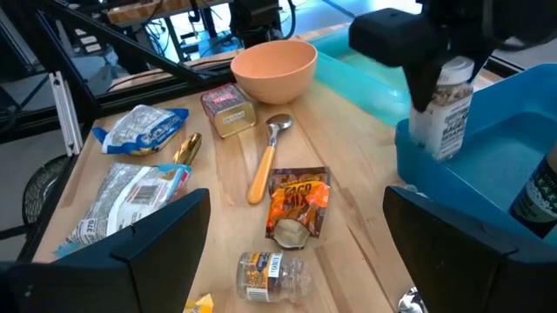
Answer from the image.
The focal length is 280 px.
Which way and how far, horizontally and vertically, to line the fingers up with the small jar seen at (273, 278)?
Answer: 1.4 cm to the left / 12.4 cm down
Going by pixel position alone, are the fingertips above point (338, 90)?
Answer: No
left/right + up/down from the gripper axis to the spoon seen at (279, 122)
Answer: 0.8 cm to the left / 5.6 cm down
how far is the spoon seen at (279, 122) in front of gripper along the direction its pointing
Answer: Approx. 35.1 cm
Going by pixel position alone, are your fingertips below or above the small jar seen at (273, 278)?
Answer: Above
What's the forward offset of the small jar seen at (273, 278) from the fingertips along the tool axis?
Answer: Approx. 8.9 cm
